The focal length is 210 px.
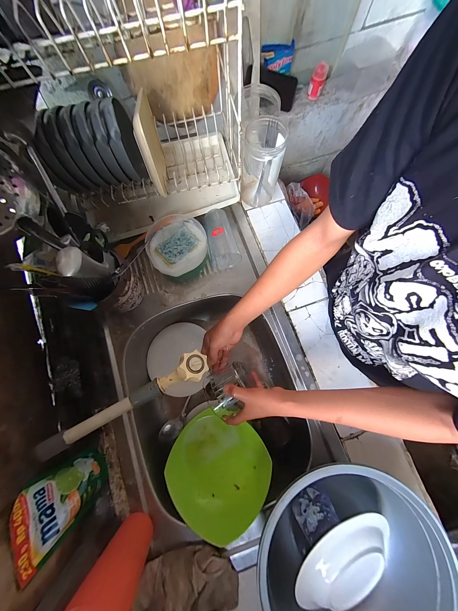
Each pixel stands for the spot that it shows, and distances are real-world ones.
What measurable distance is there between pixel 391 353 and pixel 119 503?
583 mm

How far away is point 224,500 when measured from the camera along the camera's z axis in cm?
44.0

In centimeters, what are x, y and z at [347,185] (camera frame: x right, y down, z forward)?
(13.9, -14.0, 24.1)

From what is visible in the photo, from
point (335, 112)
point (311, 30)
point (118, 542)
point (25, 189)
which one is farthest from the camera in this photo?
point (335, 112)

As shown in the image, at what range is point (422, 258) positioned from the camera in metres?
0.191

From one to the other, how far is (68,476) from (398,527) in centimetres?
62.5

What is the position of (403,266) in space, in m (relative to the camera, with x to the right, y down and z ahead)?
(0.184, -0.041, 0.216)

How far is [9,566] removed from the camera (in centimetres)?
27.2

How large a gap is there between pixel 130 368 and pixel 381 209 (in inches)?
24.07

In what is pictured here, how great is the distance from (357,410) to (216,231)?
446 mm

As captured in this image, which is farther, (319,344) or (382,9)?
(382,9)

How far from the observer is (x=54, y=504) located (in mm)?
347

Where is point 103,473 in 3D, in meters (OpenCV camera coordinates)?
(-0.262, 0.351, 0.430)

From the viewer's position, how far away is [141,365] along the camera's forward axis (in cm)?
57.2

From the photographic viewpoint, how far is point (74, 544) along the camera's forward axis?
360 mm

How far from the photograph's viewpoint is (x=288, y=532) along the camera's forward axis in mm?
423

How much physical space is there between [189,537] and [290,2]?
4.073 ft

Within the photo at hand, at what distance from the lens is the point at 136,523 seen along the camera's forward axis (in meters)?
0.400

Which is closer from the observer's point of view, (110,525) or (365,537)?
(365,537)

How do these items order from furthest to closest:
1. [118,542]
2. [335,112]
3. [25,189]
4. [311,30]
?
[335,112] → [311,30] → [118,542] → [25,189]

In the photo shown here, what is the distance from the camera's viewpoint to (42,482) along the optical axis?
1.122 feet

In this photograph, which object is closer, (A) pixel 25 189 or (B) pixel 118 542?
(A) pixel 25 189

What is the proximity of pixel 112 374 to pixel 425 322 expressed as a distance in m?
0.569
